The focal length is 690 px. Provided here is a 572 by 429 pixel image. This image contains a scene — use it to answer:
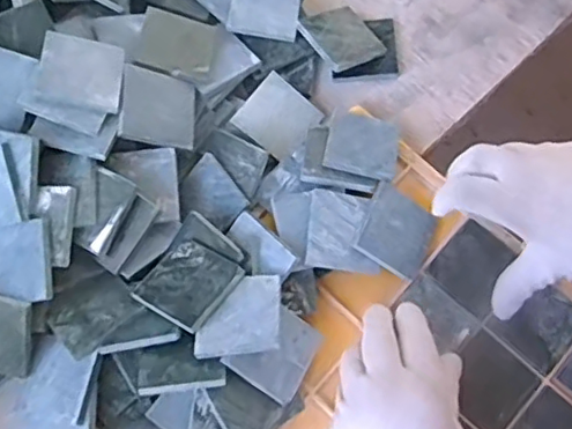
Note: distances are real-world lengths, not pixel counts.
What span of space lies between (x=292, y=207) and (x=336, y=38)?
0.441ft

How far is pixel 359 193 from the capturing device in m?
0.443

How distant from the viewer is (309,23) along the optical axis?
1.608 ft

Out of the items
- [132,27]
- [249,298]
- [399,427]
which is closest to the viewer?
[399,427]

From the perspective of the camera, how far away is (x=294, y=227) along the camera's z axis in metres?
0.434

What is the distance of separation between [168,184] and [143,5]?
13.3 centimetres

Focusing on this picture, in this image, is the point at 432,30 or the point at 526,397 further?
the point at 432,30

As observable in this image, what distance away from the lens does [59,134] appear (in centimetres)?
43.7

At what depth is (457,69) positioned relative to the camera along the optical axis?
48.8cm

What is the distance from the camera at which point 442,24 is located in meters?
0.503

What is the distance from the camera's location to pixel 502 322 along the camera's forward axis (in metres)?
0.433

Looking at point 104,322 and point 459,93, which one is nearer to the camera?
point 104,322

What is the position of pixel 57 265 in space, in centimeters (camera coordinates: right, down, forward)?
(-13.7, 3.1, 43.0)

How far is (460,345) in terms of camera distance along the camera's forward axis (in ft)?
1.378

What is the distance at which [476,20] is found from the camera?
500 millimetres

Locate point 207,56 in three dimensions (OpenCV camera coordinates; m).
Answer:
(-0.054, -0.110, 0.481)

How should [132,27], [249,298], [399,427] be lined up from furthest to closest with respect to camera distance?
[132,27]
[249,298]
[399,427]

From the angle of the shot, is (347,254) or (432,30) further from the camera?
(432,30)

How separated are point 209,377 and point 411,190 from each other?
0.181 metres

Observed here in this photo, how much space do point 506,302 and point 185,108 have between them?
9.63 inches

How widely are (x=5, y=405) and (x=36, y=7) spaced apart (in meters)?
0.251

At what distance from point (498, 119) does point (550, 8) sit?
1.676 ft

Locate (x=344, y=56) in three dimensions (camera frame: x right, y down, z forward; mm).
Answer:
(42, -112, 484)
